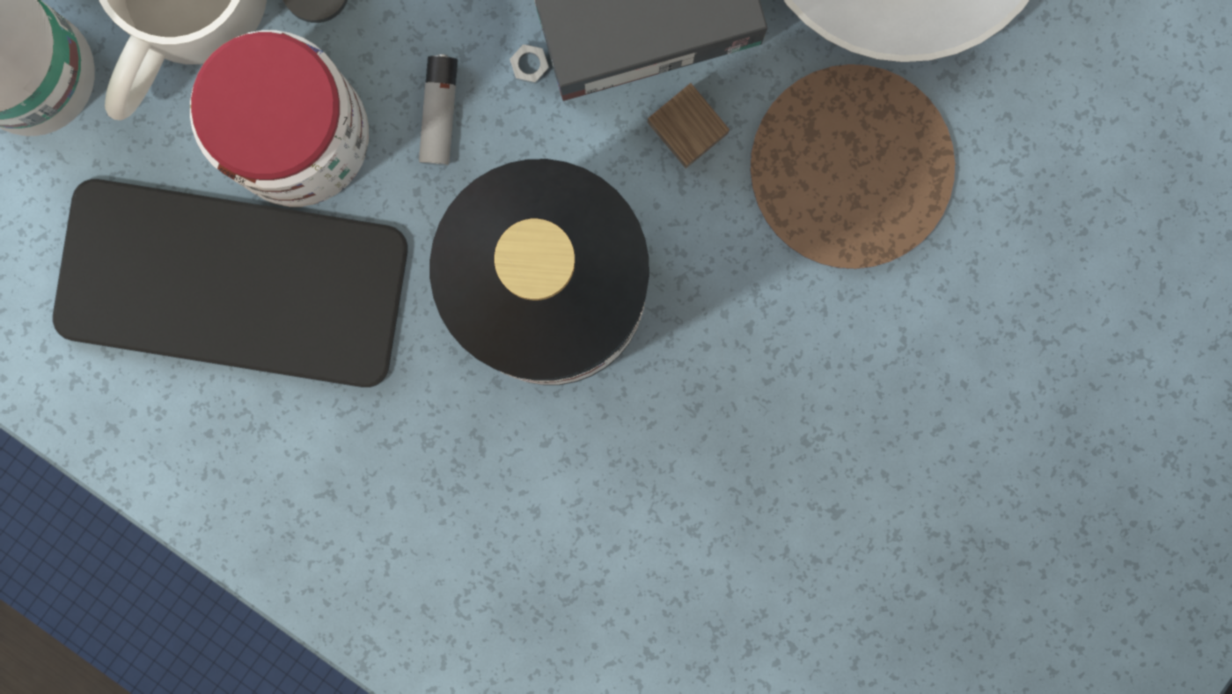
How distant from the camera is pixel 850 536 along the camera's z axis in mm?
1558

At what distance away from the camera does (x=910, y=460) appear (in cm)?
155.9

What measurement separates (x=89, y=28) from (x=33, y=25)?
5.79 inches

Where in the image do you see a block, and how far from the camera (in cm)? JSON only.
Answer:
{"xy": [688, 125], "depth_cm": 154.0}

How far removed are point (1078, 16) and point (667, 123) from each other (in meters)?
0.202

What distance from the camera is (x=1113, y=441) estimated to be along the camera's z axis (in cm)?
155.9

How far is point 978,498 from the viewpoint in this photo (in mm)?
1559

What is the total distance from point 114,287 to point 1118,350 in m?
0.470

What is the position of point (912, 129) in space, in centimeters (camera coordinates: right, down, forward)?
(13.9, -10.2, 155.9)

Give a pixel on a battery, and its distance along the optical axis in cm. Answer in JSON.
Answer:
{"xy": [438, 110], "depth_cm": 154.9}

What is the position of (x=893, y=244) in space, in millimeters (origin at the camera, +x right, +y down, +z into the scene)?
(130, -48, 1558)

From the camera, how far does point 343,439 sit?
61.41 inches

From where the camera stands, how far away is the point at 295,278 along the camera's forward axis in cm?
155.3

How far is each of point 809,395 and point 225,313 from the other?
27.5cm

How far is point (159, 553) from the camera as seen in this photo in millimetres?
2319

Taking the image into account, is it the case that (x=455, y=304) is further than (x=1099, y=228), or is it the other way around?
(x=1099, y=228)

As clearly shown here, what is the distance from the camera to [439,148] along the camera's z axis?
5.082ft
